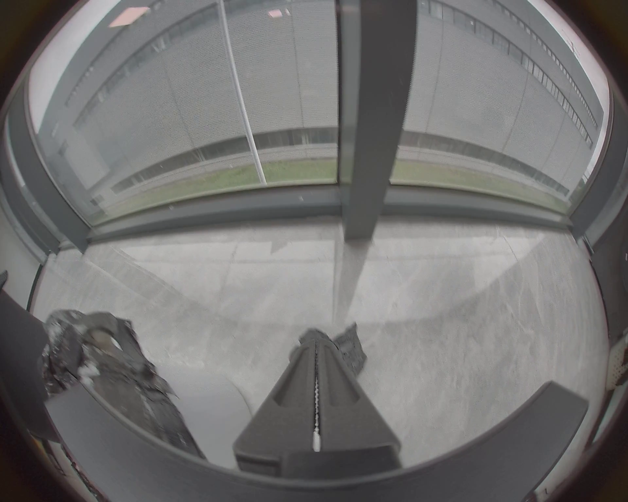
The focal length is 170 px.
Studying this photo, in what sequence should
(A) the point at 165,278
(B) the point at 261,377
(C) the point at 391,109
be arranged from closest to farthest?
(C) the point at 391,109 → (B) the point at 261,377 → (A) the point at 165,278

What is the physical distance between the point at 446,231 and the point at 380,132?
1.111ft

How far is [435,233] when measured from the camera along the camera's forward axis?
1.217ft

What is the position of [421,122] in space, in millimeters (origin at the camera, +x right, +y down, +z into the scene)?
(247, -298, 288)

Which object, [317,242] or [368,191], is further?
[317,242]

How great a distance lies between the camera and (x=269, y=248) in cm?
38.0

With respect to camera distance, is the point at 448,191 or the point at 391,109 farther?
the point at 448,191

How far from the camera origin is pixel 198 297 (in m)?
0.320

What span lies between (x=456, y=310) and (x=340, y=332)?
0.237m

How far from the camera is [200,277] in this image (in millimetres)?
348

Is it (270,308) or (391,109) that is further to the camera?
(270,308)

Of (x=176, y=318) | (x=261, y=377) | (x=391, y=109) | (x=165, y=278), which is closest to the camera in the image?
(x=391, y=109)

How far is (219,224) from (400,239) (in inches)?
18.86

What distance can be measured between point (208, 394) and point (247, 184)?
48.9 cm

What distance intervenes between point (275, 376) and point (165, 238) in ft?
1.713

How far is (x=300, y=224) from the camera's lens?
413 millimetres

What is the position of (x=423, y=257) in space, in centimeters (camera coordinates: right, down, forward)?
(24.4, 1.2, 33.8)

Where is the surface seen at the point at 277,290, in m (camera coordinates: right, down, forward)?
(-0.070, 0.075, 0.320)

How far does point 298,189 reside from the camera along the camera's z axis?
1.388 feet

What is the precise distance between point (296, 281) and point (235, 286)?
0.129 m

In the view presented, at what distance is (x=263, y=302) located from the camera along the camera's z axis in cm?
30.7

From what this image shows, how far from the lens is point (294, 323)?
0.929 feet

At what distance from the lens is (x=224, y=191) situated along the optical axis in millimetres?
443
